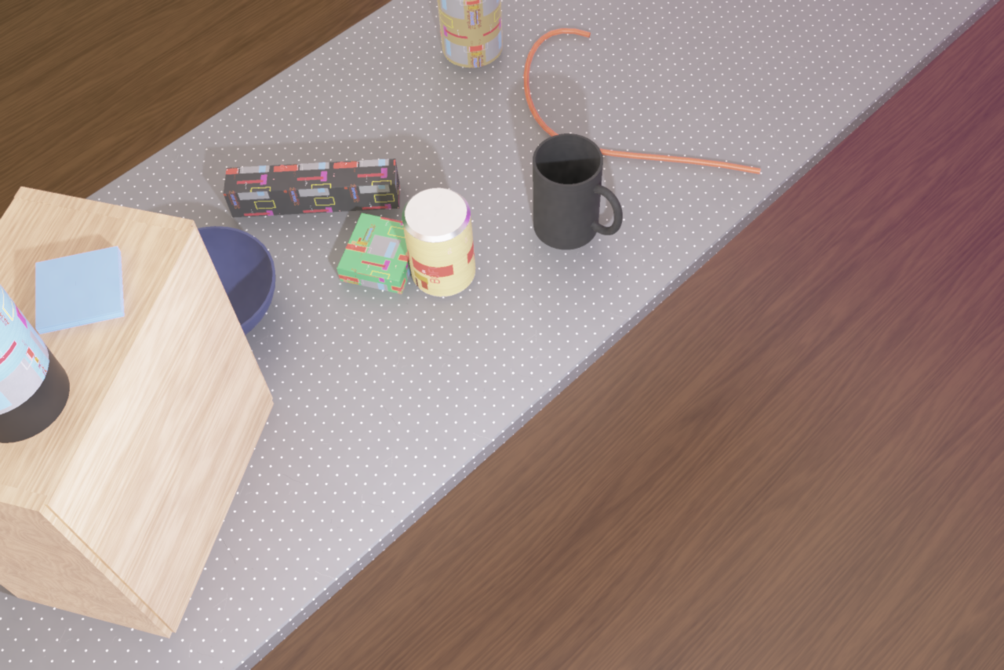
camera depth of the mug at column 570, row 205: 115.2 cm
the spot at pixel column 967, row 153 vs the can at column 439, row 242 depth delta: 140.6 cm
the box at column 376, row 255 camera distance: 119.3 cm
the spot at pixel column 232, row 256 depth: 120.0 cm
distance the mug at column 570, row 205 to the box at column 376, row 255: 22.9 cm
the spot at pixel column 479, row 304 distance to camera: 118.4 cm
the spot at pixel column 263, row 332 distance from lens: 117.3 cm
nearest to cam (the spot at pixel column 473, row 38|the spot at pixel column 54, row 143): the spot at pixel column 473, row 38
